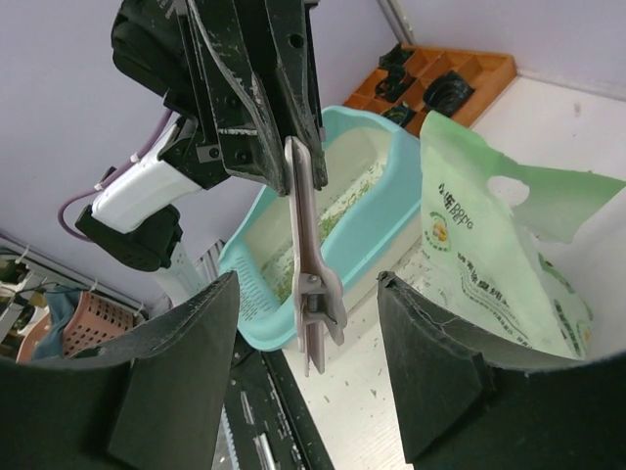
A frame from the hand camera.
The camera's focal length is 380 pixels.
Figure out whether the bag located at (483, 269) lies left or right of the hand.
The answer is right.

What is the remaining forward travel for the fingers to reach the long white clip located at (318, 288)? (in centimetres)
Something like 1.3 centimetres.

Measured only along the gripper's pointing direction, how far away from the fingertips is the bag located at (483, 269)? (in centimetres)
Something like 11.9 centimetres.

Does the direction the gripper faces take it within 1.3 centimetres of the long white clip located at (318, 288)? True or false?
False

